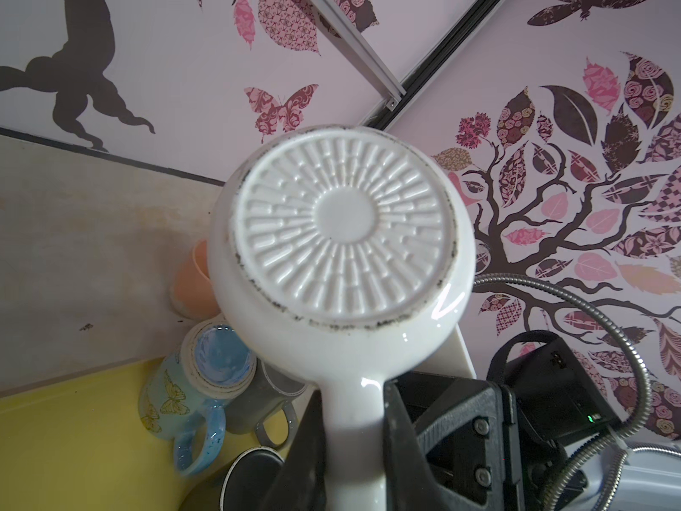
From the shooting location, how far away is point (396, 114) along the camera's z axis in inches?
31.64

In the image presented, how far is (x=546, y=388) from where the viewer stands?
20.8cm

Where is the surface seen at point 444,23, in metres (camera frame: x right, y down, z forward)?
(0.262, -0.543, 0.680)

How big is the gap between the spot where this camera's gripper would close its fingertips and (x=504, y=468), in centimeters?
12.7

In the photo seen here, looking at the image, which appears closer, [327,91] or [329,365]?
[329,365]

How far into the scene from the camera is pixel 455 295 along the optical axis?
0.08 meters

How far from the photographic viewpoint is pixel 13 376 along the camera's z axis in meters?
0.29

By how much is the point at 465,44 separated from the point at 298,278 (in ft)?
2.90

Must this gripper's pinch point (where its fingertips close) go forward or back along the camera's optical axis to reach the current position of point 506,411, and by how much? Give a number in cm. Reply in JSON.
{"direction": "forward", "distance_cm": 7.5}

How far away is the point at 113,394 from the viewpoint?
33.0 cm

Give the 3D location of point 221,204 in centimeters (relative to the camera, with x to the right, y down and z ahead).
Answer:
(-3.7, -1.5, 9.1)

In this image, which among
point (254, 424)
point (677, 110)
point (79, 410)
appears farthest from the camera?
point (677, 110)

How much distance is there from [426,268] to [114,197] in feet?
1.83

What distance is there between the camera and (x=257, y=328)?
0.08 m

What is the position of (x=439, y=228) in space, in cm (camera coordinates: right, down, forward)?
(3.1, -0.8, 8.8)

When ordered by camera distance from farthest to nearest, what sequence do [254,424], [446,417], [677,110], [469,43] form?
[469,43], [677,110], [254,424], [446,417]

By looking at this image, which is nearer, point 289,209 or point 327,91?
point 289,209

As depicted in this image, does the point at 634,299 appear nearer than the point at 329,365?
No

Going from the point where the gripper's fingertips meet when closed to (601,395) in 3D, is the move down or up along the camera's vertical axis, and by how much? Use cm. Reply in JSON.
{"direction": "down", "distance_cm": 4.3}

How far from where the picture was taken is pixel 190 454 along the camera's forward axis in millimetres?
330

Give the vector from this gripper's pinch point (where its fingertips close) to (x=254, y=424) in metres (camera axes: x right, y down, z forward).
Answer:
(-0.115, 0.159, 0.290)

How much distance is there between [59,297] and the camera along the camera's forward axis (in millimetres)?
349

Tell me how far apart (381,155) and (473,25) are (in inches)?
32.81

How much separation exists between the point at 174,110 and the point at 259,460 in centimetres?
57.2

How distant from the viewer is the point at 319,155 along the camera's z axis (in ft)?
0.32

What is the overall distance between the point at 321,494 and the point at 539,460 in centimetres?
23.2

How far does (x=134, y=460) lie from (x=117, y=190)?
0.38 meters
